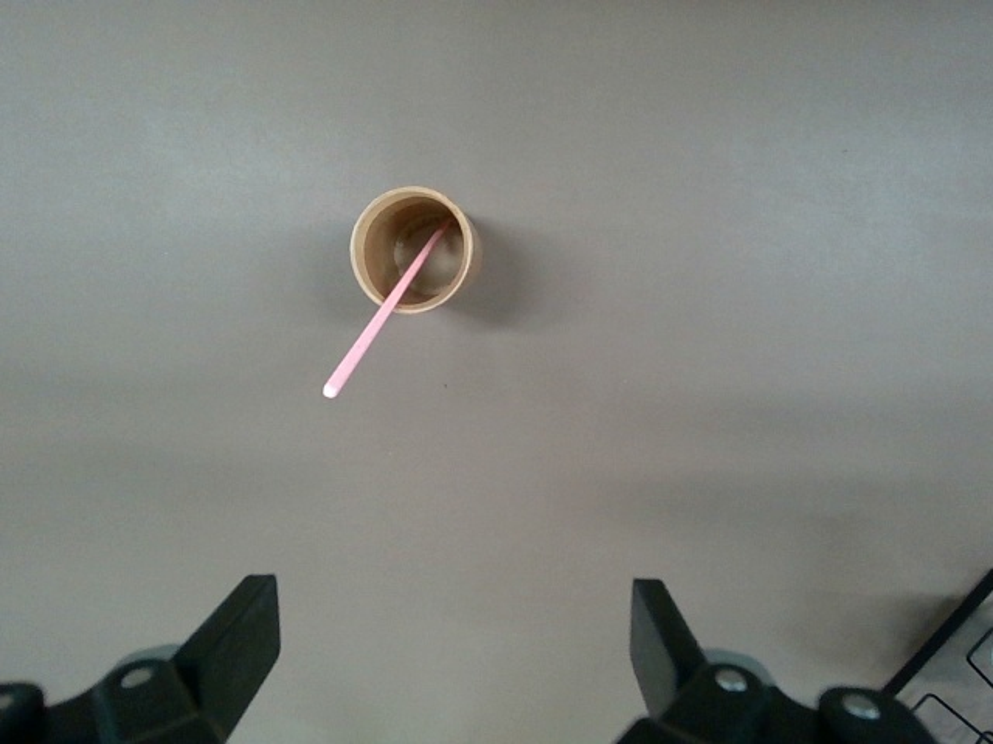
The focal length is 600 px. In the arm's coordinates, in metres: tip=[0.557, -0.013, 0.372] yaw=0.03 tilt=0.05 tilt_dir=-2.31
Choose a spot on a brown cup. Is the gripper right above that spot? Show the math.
Brown cup: at (394, 248)
Spot straight below the gripper: (499, 376)
Gap right in the picture ~ -0.086 m
Gap up in the picture ~ 0.112 m
Picture right, in the arm's axes = (cos(yaw), sin(yaw)) = (cos(0.03), sin(0.03)) = (1.000, 0.030)
Picture up, in the arm's axes = (-sin(yaw), cos(yaw)) = (-0.030, 1.000)
Move = gap right * picture right + gap up * picture up = -0.086 * (1.000, 0.030) + 0.112 * (-0.030, 1.000) = (-0.089, 0.109) m
Target = tip + move = (0.557, -0.013) + (-0.089, 0.109) = (0.468, 0.096) m
Length of the move = sqrt((-0.089)**2 + 0.109**2) = 0.141 m
Lined up (within 0.02 m)? 0.141 >= 0.02, so no
